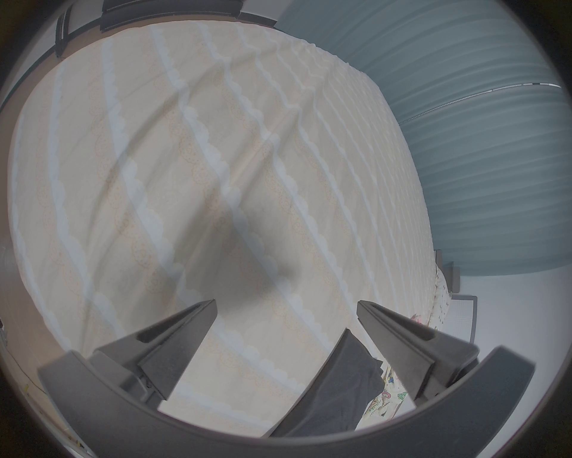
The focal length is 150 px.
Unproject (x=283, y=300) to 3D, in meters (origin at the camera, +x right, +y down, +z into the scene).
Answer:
(-0.001, 0.077, 0.158)

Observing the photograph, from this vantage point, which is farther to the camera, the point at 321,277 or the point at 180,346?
the point at 321,277

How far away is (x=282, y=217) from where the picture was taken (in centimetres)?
16.7

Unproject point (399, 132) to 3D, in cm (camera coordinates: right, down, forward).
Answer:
(65.7, -55.1, 66.5)

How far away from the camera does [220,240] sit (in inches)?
5.02

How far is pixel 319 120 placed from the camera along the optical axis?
224 mm

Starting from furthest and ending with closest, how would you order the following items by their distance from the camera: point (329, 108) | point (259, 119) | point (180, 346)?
point (329, 108), point (259, 119), point (180, 346)

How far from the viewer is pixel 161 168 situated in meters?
0.10

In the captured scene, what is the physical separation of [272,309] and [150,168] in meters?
0.17

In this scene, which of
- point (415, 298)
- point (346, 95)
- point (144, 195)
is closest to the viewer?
point (144, 195)

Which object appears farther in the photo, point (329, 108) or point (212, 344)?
point (329, 108)

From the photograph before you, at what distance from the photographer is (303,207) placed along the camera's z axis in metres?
0.18

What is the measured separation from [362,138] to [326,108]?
12.6cm

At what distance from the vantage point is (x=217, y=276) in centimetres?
12.4

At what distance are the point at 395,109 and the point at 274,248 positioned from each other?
1.46 metres

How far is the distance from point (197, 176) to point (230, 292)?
0.11m

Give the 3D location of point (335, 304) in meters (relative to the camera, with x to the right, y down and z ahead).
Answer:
(0.073, 0.109, 0.204)

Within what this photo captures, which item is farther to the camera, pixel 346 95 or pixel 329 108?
pixel 346 95

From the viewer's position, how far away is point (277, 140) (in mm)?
169

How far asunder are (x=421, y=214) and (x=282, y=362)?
0.96 metres

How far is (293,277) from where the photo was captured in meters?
0.17

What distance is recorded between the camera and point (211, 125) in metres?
0.13

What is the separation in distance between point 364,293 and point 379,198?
21.1cm
